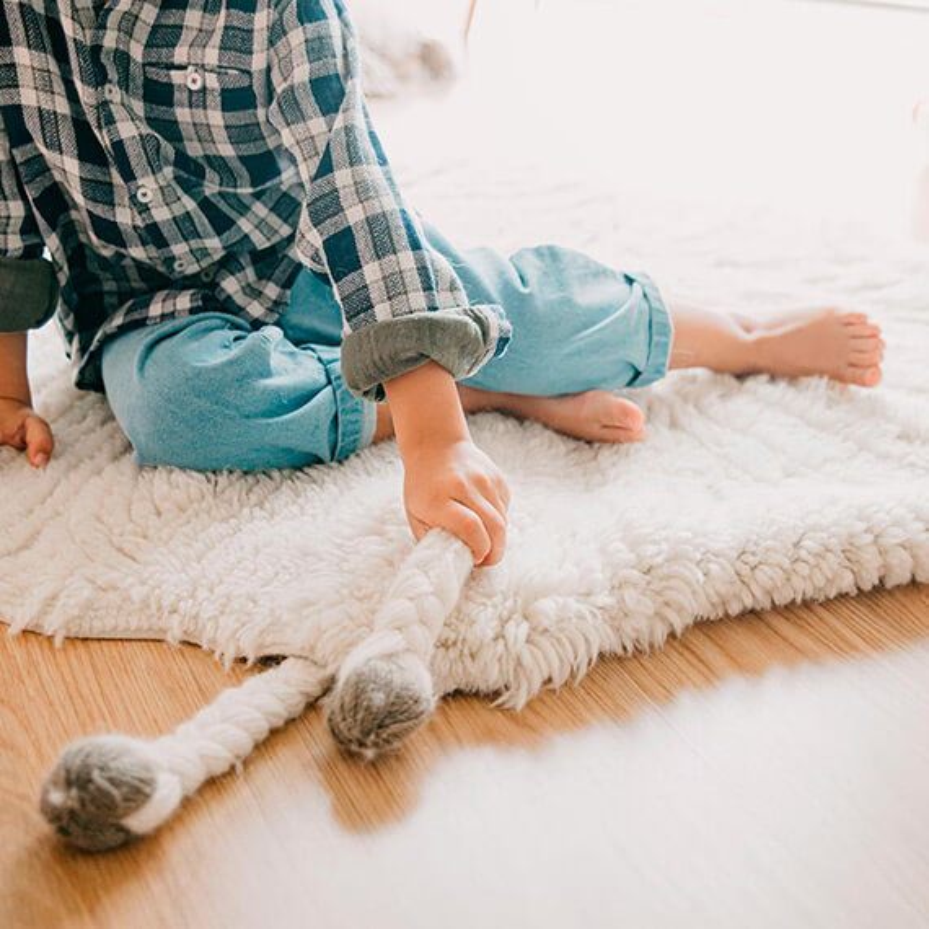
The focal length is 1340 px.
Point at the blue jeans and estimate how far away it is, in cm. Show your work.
Position in the image: (308, 395)
Opposite edges: (113, 409), (660, 307)
Apparent span = sqrt((660 - 113)^2 + (409 - 307)^2) = 556 px
Actual span ≈ 39.8 cm
Depth = focal length * actual span / apparent span = 1340 * 39.8 / 556 = 95.9 cm
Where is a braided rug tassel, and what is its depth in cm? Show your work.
Position in the image: (168, 763)
Opposite edges: (51, 822), (328, 672)
Apparent span = sqrt((328 - 51)^2 + (822 - 672)^2) = 315 px
Actual span ≈ 16.5 cm
Depth = focal length * actual span / apparent span = 1340 * 16.5 / 315 = 70.2 cm
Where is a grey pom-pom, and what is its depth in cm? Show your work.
Position in the image: (96, 791)
Opposite edges: (64, 838), (132, 740)
Apparent span = sqrt((132 - 64)^2 + (838 - 740)^2) = 119 px
Actual span ≈ 6.1 cm
Depth = focal length * actual span / apparent span = 1340 * 6.1 / 119 = 68.7 cm
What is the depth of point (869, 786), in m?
0.743
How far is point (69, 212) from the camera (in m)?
0.973
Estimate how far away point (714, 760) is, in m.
0.754
